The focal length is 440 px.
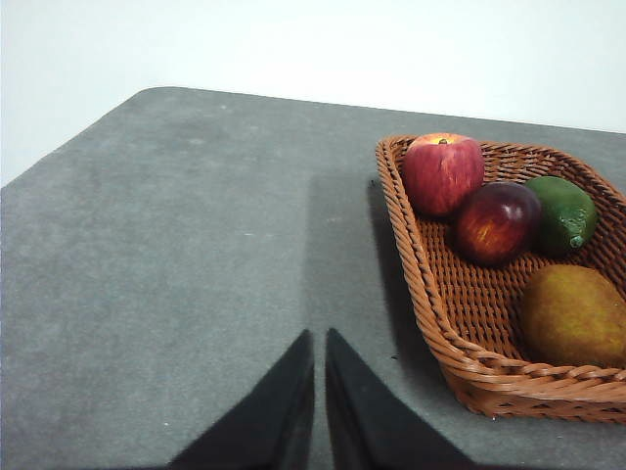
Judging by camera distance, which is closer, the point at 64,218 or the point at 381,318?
the point at 381,318

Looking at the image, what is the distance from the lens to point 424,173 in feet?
1.230

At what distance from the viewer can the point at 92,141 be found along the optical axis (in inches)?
19.88

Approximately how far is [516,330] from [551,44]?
0.547m

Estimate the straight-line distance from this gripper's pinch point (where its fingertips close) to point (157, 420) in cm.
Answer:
14.5

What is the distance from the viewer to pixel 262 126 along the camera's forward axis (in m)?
0.595

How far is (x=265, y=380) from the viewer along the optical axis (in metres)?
0.094

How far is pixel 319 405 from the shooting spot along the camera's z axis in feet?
0.788

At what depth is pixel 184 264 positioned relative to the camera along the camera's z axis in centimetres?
33.2

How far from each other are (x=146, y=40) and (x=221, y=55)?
109mm

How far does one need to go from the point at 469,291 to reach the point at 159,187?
29.7 cm

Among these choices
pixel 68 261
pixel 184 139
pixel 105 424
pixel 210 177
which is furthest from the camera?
pixel 184 139

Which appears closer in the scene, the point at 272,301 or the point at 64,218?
the point at 272,301

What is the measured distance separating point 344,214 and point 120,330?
0.218 metres

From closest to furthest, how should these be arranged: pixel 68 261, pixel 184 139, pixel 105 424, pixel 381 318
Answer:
pixel 105 424 < pixel 381 318 < pixel 68 261 < pixel 184 139

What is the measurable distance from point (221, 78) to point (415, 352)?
22.07 inches

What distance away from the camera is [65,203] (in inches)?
15.33

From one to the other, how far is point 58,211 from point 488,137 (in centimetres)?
54.9

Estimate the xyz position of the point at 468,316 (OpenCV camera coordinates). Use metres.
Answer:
(0.099, 0.054, 0.298)

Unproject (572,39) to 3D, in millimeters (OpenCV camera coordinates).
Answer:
(371, -289, 655)

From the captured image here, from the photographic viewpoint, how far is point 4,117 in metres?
0.700

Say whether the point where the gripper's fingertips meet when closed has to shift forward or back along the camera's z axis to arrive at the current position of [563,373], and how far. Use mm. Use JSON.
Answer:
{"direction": "forward", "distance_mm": 73}

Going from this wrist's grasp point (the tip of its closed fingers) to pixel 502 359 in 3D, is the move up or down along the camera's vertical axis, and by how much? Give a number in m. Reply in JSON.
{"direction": "down", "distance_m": 0.025}

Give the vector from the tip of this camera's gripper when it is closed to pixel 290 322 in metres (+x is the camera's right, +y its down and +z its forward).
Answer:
(-0.021, 0.027, 0.168)

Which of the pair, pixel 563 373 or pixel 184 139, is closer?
pixel 563 373

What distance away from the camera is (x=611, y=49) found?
661mm

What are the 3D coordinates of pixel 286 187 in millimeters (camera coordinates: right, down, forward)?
(-35, -49, 452)
